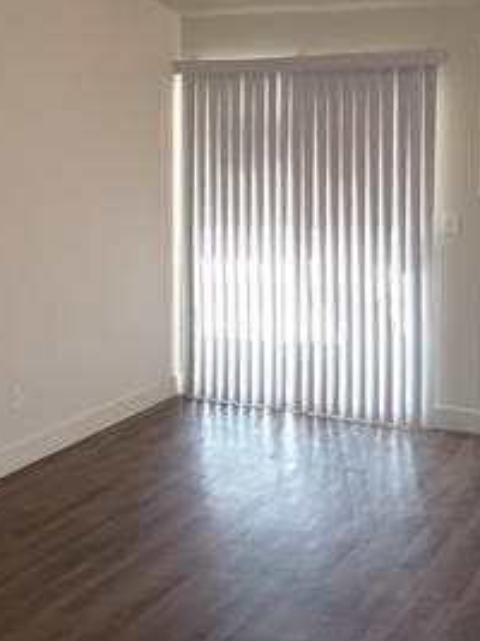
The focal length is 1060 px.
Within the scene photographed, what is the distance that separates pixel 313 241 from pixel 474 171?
953 millimetres

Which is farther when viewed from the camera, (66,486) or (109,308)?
(109,308)

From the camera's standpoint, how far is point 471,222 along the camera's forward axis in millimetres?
5727

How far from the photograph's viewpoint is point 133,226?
593 cm

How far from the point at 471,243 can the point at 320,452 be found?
138 centimetres

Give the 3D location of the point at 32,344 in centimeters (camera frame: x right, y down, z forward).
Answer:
(-100, 12, 509)

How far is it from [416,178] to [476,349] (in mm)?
954

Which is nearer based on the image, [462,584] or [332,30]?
[462,584]

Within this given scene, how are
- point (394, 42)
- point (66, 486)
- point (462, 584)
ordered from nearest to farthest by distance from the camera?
1. point (462, 584)
2. point (66, 486)
3. point (394, 42)

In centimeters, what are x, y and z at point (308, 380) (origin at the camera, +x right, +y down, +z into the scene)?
(38, 33, 618)

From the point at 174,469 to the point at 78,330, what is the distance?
89cm

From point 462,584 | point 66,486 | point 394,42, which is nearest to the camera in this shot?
point 462,584

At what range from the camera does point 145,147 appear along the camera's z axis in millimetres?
5988

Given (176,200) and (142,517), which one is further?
(176,200)

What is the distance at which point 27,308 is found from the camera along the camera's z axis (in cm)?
503

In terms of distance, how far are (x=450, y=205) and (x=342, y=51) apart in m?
1.03

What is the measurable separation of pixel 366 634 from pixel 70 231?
2608mm

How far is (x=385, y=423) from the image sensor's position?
236 inches

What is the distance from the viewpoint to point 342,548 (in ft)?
13.8

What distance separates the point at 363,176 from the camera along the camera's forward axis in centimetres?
584

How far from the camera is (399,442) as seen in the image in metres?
5.66

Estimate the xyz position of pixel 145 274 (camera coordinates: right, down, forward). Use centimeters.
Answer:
(-55, -26, 611)

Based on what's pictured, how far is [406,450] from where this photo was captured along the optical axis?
553 cm
